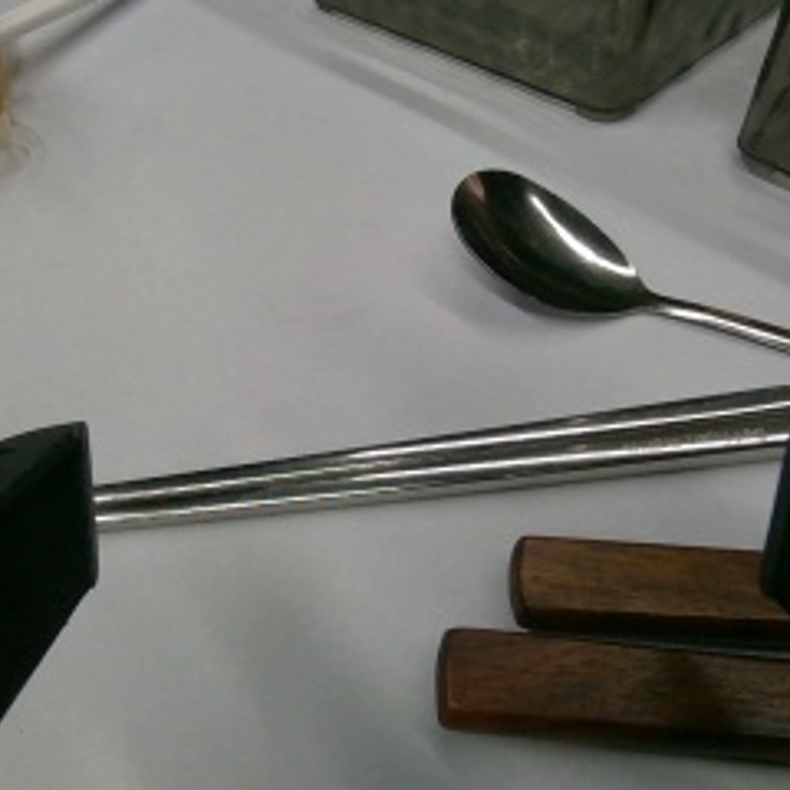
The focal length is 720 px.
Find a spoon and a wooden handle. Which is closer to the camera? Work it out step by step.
Spoon: pixel (538, 241), depth ≈ 16.7 cm
Wooden handle: pixel (528, 683), depth ≈ 11.0 cm
Compare the depths: 11.0 < 16.7
Closer to the camera: wooden handle
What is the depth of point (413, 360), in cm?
16.7
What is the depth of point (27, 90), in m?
0.28
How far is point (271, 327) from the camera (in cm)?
18.1
